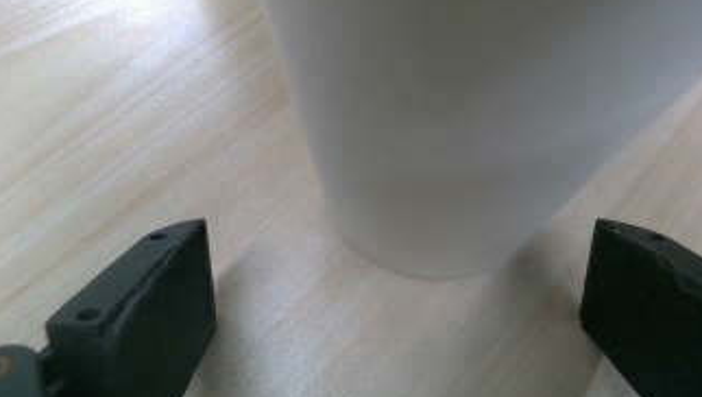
Does pixel (308, 273) lie beyond 30 cm of the camera? (yes/no)
No
Does the cup at (454, 94) lie beyond 2 cm of the camera? (yes/no)
Yes
Does pixel (184, 162) lie beyond 5 cm of the camera? (yes/no)
Yes
Does pixel (380, 225) lie beyond 13 cm of the camera? (yes/no)
No
Does pixel (615, 123) lie beyond 3.5 cm of the camera? (yes/no)
Yes
Does pixel (107, 112) lie beyond 20 cm of the camera? (yes/no)
No
Need depth of pixel (535, 162) from the camera. Give it in cm.
Maybe 6.7 cm.
Measure the straight-line distance from the cup at (454, 94) to pixel (535, 162). Give it in cm.
I'd say 1.9 cm.
